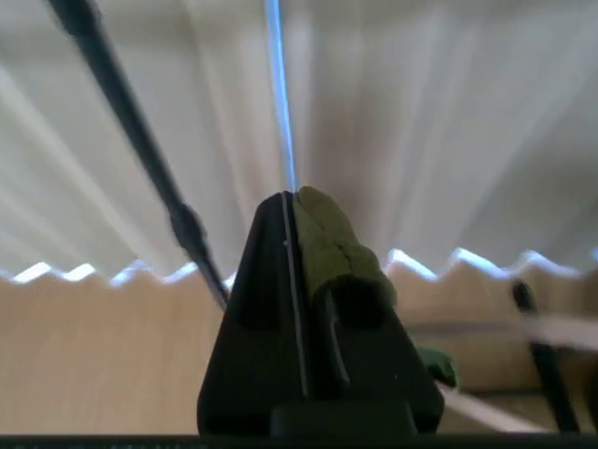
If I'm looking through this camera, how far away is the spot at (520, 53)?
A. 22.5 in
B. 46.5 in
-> A.
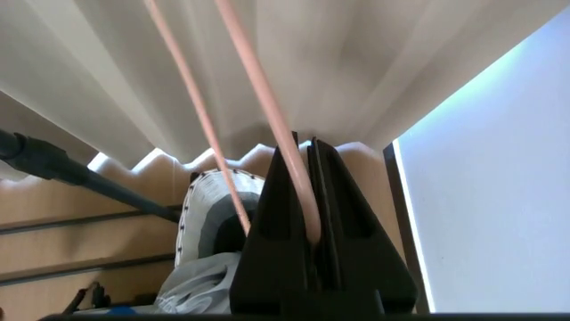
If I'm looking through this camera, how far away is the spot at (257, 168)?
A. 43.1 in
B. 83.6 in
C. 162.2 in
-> A.
